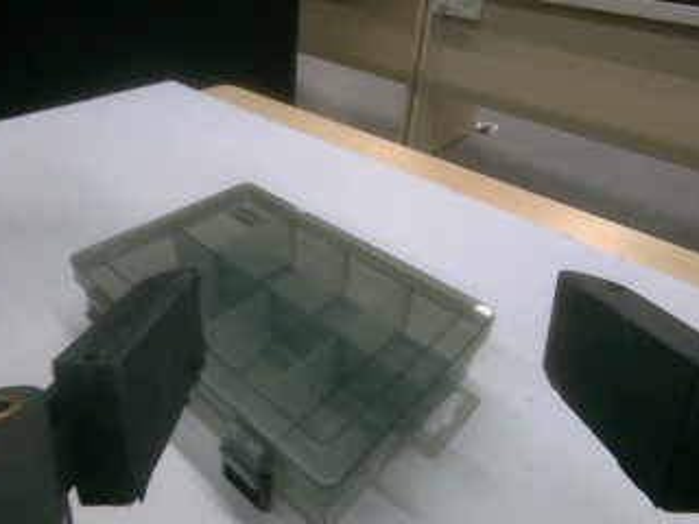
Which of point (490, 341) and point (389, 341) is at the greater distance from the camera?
point (490, 341)
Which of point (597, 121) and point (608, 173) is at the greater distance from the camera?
point (608, 173)
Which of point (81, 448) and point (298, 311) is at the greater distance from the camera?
point (298, 311)
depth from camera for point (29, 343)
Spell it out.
two hundred sixty-five millimetres
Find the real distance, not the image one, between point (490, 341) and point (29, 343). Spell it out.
two hundred seventy-three millimetres
